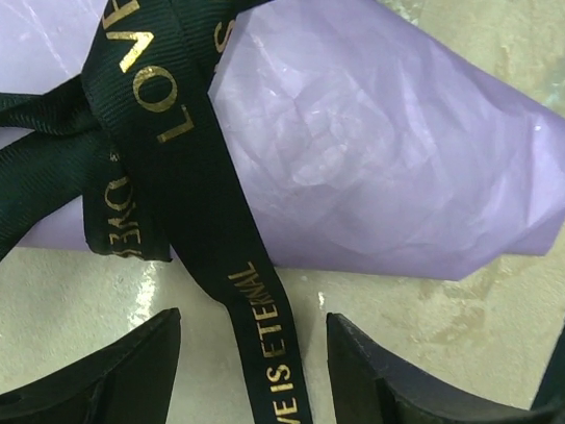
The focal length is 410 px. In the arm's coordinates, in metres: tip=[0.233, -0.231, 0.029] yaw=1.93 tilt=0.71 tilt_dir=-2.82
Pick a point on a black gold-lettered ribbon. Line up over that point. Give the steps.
Black gold-lettered ribbon: at (186, 199)
Going straight down, the gripper lands at: (252, 317)
Error right in the image ≈ -0.017 m
Error up in the image ≈ 0.043 m
Image right, in the arm's axes = (cos(yaw), sin(yaw)) = (cos(1.93), sin(1.93)) = (-0.352, 0.936)
Image up, in the arm's axes = (-sin(yaw), cos(yaw)) = (-0.936, -0.352)
Move = error right × image right + error up × image up = -0.017 × (-0.352, 0.936) + 0.043 × (-0.936, -0.352) = (-0.034, -0.031) m
New position = tip + move = (0.233, -0.231) + (-0.034, -0.031) = (0.199, -0.262) m
Distance to move = √((-0.034)² + (-0.031)²) = 0.046 m
Lined up already (within 0.02 m)? 0.046 ≥ 0.02, so no
